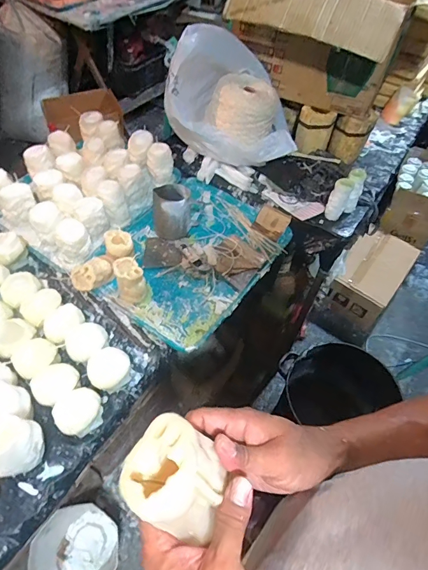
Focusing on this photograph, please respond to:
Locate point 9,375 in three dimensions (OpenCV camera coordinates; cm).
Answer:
(-36.9, 16.3, 68.3)

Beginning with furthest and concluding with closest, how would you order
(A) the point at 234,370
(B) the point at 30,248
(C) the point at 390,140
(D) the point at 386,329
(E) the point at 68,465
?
1. (D) the point at 386,329
2. (A) the point at 234,370
3. (C) the point at 390,140
4. (B) the point at 30,248
5. (E) the point at 68,465

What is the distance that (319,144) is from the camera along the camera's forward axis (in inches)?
39.06

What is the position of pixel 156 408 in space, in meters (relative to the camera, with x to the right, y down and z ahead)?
(-0.188, 0.402, 1.240)

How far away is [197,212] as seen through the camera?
0.990 meters

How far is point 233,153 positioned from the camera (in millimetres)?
953

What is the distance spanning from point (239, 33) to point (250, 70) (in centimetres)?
8.4

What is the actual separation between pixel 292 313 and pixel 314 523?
3.902 feet

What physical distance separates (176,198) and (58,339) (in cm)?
42.2

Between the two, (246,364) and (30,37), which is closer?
(246,364)

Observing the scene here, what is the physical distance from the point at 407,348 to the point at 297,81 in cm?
113.0

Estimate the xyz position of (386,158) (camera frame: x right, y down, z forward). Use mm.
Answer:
(507, -372, 1117)

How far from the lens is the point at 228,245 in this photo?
36.31 inches

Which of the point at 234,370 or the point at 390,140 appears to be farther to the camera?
the point at 234,370

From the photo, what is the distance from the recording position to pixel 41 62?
6.202ft

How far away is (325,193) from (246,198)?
20.0cm

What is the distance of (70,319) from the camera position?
0.752 metres

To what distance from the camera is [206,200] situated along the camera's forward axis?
40.07 inches

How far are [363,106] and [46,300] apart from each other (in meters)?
0.867

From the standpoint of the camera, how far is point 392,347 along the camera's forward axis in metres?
1.548

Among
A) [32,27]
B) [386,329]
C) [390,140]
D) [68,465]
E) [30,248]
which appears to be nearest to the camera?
[68,465]

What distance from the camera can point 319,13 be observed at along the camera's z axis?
751 mm
